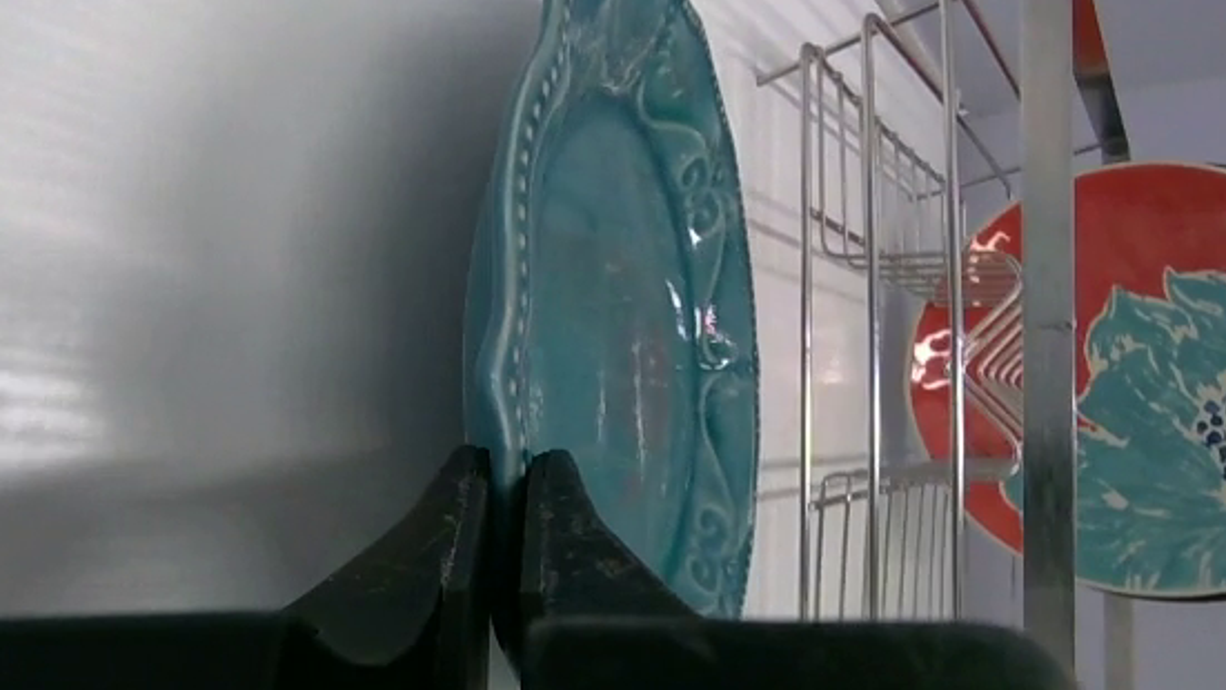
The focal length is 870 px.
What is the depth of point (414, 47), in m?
0.189
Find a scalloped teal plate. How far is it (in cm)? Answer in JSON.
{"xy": [610, 314], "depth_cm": 20.1}
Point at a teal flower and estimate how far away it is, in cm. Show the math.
Pixel: (1169, 399)
Endpoints: (1165, 274), (1165, 595)
Apparent span = 595 - 274 = 321 px
Real span ≈ 16.1 cm
Distance = focal length · real span / apparent span = 870 · 16.1 / 321 = 43.6 cm
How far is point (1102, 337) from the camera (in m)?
0.452
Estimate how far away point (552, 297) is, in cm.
18.0
